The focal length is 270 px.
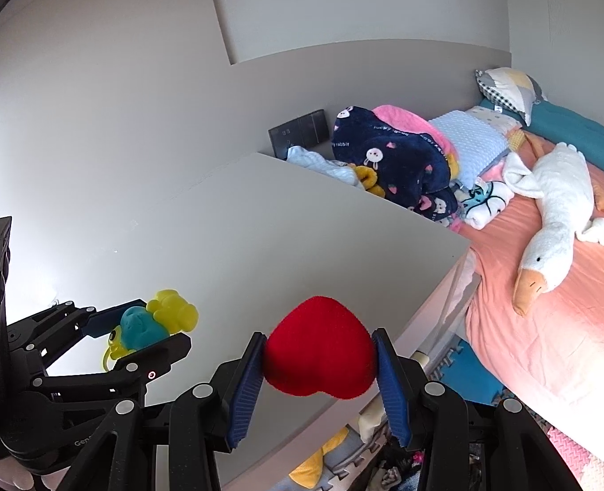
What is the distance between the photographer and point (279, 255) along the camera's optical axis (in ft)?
1.097

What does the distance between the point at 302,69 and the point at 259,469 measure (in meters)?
0.734

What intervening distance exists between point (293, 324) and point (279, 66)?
2.004ft

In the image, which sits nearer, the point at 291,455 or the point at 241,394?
the point at 241,394

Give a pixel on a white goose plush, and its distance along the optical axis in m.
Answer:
(550,220), 0.519 m

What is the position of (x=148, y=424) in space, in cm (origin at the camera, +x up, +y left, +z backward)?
(-5.3, 4.9, -6.0)

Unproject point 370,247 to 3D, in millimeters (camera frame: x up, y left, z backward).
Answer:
(-2, -80, -312)

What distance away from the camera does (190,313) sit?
0.559ft

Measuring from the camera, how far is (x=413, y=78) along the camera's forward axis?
0.816 metres

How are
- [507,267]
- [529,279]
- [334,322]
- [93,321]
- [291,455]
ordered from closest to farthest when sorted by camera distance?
[334,322]
[93,321]
[291,455]
[529,279]
[507,267]

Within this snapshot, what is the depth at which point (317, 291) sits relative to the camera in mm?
283

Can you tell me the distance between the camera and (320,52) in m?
0.565

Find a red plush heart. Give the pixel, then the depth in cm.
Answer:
[319, 353], 10.0 cm

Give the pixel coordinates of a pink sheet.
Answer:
(577, 336)

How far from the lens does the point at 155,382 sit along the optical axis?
235mm

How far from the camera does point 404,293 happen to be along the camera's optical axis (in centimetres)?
25.7

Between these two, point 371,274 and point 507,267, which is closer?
point 371,274

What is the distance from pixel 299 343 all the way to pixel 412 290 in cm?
19.1

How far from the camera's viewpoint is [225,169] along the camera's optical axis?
570 millimetres

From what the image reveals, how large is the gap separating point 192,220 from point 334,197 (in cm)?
24.4
